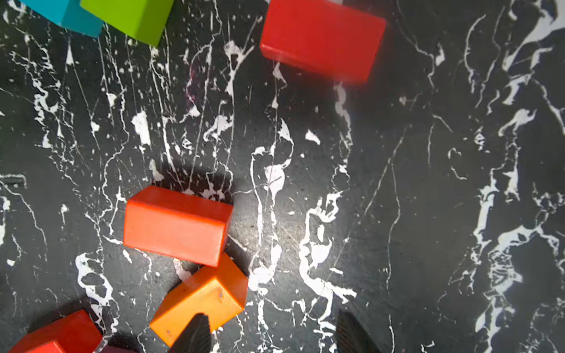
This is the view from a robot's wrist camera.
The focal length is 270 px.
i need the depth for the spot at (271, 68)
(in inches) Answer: 6.5 inches
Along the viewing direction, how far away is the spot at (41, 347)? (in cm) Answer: 18.1 centimetres
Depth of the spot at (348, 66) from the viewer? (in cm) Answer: 13.7 centimetres
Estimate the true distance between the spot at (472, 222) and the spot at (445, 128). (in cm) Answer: 6.8 centimetres
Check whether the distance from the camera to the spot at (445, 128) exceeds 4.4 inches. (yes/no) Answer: Yes
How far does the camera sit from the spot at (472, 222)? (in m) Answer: 0.190 metres
